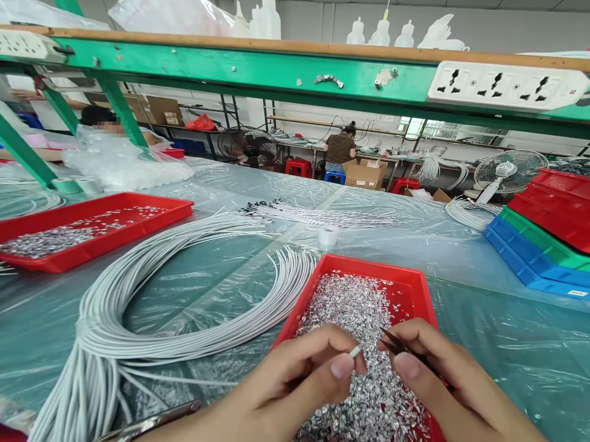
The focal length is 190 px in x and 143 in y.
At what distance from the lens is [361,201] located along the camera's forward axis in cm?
91.6

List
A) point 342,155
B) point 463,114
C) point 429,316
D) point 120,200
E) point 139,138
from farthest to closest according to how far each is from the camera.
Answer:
1. point 342,155
2. point 139,138
3. point 120,200
4. point 463,114
5. point 429,316

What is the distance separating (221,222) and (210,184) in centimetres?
50.6

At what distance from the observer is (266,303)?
15.43 inches

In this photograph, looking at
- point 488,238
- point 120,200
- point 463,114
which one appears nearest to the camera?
point 463,114

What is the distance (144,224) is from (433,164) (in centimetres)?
277.5

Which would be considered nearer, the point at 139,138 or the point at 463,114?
the point at 463,114

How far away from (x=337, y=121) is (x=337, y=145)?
75.6cm

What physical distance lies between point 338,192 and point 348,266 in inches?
27.20

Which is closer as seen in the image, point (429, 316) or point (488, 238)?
point (429, 316)

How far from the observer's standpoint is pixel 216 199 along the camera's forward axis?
36.19 inches

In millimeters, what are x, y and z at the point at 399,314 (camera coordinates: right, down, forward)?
(211, 256, 353)

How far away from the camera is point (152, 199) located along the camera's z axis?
34.42 inches

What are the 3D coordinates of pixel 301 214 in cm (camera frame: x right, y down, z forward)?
(3.4, -3.4, 79.6)

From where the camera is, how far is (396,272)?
43.0 cm

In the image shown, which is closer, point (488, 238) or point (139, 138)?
point (488, 238)

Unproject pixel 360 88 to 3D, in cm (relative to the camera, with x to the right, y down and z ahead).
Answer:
(10.0, -27.0, 28.3)

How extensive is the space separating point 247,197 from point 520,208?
1.03m

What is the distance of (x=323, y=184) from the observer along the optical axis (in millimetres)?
1133

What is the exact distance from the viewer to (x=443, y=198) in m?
1.59

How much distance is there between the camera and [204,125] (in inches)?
128.61

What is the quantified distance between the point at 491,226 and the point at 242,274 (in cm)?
88.2

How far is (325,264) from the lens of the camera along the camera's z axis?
483mm
